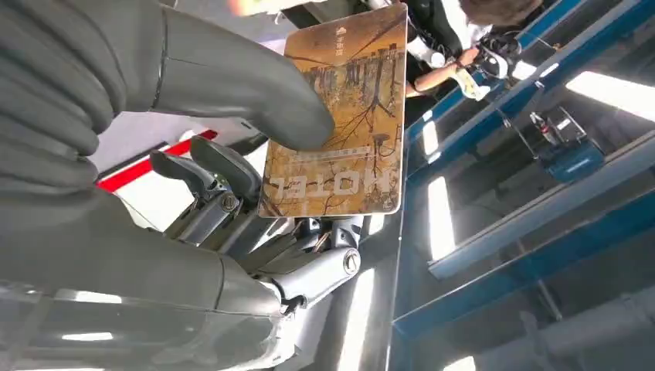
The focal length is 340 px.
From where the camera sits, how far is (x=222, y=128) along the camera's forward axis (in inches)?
53.16

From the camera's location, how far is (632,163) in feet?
6.26

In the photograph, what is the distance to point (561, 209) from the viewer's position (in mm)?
2139

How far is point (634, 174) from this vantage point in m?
1.94

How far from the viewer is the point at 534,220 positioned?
222.7cm

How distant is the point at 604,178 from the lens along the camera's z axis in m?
1.99
